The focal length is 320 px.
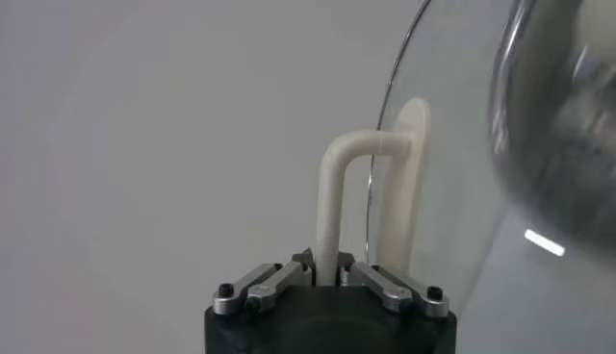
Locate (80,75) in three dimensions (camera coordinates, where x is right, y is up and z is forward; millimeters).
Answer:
(-387, 173, 529)

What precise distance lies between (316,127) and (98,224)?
0.45 meters

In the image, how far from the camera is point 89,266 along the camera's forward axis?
605 millimetres

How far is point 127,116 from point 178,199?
0.552 feet

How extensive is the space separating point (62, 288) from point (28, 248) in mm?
96

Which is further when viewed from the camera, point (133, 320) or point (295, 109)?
point (133, 320)

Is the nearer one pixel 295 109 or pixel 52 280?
pixel 295 109

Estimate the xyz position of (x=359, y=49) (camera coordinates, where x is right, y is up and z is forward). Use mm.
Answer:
(80, 206, 506)

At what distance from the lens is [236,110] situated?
1.789ft

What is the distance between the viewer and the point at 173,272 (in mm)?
599

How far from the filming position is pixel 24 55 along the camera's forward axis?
0.52 m

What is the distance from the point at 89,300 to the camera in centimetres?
61.5

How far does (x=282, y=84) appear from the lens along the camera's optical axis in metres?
0.53

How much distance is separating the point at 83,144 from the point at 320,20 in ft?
1.52

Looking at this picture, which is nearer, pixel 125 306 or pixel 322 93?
pixel 322 93

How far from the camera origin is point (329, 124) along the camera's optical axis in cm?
54.3

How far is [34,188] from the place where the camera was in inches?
22.43
